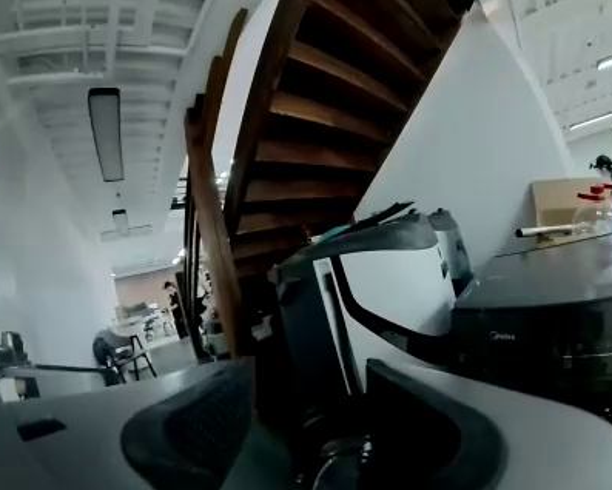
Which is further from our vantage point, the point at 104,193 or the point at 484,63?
the point at 104,193

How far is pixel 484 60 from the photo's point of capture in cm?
117.6

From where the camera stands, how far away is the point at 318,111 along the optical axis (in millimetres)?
1279

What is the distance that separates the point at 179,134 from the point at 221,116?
3.336ft

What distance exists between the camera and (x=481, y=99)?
1.275 m

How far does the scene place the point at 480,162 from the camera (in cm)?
139.1

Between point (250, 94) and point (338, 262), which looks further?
point (250, 94)

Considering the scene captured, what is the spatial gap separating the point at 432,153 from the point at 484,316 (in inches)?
64.29

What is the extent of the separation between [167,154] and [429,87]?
8.719 ft

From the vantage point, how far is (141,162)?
229.3cm

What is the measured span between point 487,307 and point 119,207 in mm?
4294

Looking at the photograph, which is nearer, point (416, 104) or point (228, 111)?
point (228, 111)

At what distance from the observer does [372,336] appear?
0.709 meters

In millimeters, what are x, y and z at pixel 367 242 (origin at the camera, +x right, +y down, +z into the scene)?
(197, -7, 731)

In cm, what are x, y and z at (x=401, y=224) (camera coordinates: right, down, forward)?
(31.9, -7.0, 74.3)

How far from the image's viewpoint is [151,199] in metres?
3.225

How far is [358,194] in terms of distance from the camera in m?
2.072

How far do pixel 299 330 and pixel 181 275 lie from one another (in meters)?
2.626

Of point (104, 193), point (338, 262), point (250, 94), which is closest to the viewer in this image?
point (338, 262)

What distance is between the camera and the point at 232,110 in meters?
1.358

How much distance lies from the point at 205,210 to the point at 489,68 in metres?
2.264

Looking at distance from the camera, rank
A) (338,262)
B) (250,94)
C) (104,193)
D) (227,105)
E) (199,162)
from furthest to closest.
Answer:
(104,193)
(199,162)
(227,105)
(250,94)
(338,262)

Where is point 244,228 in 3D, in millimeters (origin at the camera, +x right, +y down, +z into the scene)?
(-429, -113, 1586)
